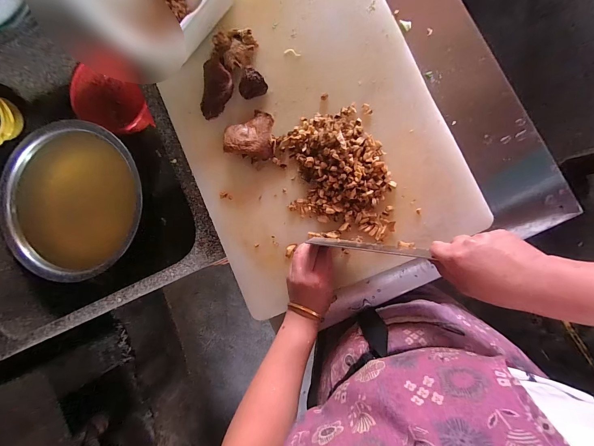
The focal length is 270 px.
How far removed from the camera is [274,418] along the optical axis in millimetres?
316

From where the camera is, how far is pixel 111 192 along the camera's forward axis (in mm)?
784

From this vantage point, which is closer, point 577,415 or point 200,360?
point 577,415

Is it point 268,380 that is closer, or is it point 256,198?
point 268,380

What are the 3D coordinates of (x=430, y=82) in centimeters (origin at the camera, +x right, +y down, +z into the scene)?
(21.3, -22.4, 43.5)

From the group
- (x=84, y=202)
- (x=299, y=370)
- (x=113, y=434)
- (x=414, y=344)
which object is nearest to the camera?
(x=414, y=344)

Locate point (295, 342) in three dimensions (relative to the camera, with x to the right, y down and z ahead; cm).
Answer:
(-0.2, 15.9, 36.4)

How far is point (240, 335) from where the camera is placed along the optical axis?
1332 mm

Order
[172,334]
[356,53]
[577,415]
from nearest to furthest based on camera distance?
[577,415]
[356,53]
[172,334]

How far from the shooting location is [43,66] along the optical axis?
2.003ft

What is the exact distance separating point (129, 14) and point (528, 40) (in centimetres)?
169.6

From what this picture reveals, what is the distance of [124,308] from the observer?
1.122 metres

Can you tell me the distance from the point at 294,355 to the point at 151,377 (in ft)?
3.417

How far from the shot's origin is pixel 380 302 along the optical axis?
0.430 meters

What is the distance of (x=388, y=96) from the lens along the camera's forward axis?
0.426 metres

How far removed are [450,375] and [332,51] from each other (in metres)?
0.460

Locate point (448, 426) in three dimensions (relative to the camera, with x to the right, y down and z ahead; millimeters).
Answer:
(104, 140, 187)

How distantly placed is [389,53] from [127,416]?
4.482ft

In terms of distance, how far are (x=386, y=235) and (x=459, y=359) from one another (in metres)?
0.205

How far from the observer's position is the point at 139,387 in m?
1.041

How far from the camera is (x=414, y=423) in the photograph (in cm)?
19.2

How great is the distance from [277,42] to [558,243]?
1468 millimetres

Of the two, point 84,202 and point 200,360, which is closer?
point 84,202
